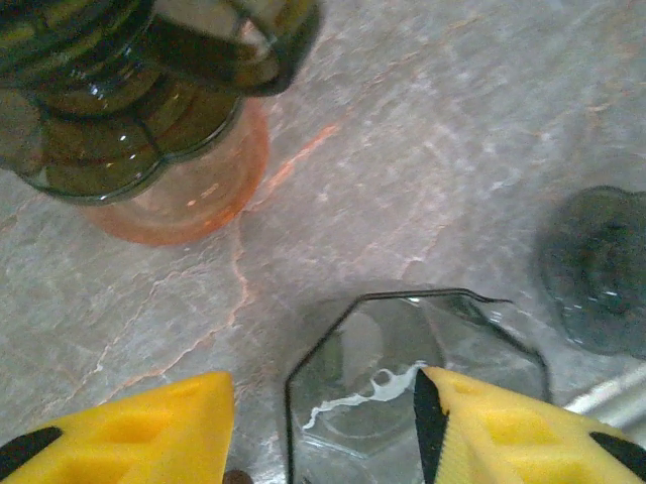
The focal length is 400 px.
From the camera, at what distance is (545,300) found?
21.8cm

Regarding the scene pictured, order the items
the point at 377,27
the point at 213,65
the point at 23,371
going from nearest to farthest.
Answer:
the point at 213,65
the point at 23,371
the point at 377,27

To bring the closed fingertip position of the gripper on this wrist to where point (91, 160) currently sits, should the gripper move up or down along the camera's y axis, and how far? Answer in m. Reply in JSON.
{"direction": "up", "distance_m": 0.059}

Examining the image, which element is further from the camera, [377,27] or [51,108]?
[377,27]

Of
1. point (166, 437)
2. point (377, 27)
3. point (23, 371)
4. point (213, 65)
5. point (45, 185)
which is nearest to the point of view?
point (166, 437)

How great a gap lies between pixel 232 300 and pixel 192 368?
0.039 meters

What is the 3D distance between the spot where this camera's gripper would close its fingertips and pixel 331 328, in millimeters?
110

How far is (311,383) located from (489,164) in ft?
0.510

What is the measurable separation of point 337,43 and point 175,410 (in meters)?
0.215

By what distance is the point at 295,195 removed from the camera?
8.41 inches

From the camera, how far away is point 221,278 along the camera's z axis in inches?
8.08

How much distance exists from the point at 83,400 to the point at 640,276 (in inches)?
11.38

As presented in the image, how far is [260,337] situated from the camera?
0.203 m

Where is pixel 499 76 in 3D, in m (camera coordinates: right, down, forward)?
(0.107, -0.099, 0.232)

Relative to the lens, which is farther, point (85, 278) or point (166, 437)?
point (85, 278)

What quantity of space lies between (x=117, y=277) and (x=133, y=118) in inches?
4.33

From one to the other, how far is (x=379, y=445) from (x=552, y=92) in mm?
224

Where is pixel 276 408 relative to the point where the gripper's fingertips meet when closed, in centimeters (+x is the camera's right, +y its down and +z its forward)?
(-2.2, 4.9, 10.6)

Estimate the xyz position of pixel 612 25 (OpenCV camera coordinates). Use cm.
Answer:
(18.1, -13.4, 24.3)

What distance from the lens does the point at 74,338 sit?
0.642 feet

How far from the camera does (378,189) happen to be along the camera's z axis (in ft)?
0.715

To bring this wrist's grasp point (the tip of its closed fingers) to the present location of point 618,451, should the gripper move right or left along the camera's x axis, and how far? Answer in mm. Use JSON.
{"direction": "right", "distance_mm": 43}

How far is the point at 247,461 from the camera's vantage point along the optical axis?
0.196 m

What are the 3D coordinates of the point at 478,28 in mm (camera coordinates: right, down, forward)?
(96, -128, 235)

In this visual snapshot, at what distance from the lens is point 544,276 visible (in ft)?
0.719

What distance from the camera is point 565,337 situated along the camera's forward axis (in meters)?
0.217
